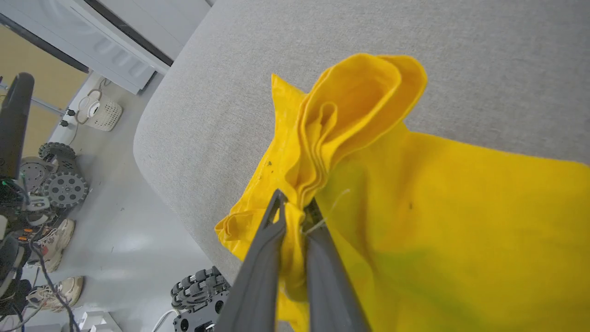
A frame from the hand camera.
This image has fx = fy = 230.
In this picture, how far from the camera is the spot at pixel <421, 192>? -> approximately 14.1 centimetres
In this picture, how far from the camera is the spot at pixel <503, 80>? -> approximately 15.5 centimetres
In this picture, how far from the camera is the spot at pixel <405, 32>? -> approximately 20.8 centimetres
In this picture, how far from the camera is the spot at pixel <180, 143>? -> approximately 32.4 centimetres
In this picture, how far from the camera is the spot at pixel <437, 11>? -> approximately 20.3 centimetres
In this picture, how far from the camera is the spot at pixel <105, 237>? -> approximately 100.9 centimetres
